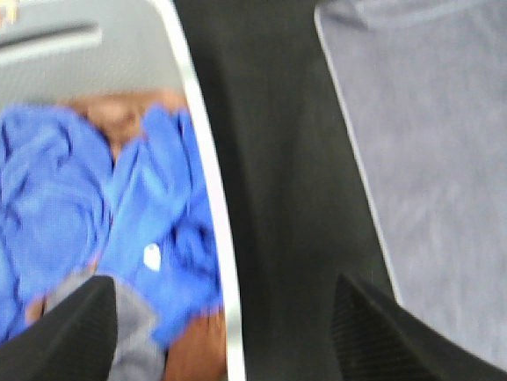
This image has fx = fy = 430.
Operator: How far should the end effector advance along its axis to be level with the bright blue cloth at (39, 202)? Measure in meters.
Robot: roughly 0.284 m
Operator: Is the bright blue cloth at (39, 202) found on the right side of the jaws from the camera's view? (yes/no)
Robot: no
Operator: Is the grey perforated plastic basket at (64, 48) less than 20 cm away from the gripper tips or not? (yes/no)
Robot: no
